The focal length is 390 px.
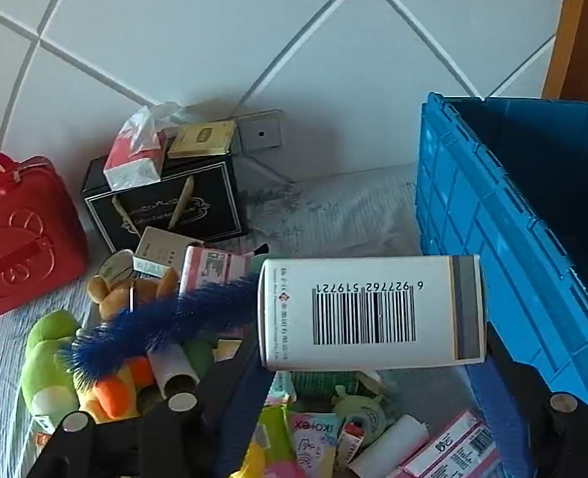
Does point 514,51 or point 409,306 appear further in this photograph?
point 514,51

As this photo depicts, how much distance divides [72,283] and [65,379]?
34.7 cm

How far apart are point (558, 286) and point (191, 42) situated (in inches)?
25.69

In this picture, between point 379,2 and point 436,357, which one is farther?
point 379,2

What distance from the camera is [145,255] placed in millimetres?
623

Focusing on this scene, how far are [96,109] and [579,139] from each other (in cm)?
87.2

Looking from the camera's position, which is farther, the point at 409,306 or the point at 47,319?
the point at 47,319

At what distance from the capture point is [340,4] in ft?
1.953

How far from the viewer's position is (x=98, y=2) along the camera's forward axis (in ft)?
1.671

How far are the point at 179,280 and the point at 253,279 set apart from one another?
128mm

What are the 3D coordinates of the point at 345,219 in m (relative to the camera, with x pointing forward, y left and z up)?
(0.746, -0.100, 0.038)

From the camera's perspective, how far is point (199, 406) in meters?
0.081

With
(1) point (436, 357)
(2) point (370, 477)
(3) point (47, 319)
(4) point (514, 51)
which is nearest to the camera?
(1) point (436, 357)

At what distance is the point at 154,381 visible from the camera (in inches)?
17.02

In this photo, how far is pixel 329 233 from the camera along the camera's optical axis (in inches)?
28.58

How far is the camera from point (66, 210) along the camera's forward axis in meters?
0.639

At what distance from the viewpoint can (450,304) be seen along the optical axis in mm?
93

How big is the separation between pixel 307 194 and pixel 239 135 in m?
0.193

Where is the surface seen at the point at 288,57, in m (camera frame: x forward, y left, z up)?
(0.653, 0.021, 0.331)

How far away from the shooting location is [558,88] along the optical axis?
651 mm

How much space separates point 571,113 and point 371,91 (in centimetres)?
39.5

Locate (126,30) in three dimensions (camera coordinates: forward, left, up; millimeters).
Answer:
(558, 312, 352)

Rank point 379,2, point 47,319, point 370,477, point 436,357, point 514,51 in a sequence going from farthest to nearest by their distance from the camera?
1. point 514,51
2. point 379,2
3. point 47,319
4. point 370,477
5. point 436,357
